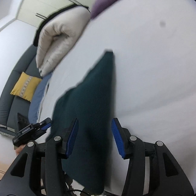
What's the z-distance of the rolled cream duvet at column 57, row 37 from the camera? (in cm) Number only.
72.2
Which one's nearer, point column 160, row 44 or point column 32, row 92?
point column 160, row 44
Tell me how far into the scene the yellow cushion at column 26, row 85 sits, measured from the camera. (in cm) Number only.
120.2
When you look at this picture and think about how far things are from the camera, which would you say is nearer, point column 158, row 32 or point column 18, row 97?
point column 158, row 32
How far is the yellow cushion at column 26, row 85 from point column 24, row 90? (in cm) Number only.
8.8
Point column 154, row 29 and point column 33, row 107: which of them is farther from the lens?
point column 33, row 107
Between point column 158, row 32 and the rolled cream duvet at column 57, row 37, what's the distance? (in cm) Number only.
88.6
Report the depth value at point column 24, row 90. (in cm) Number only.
117.5
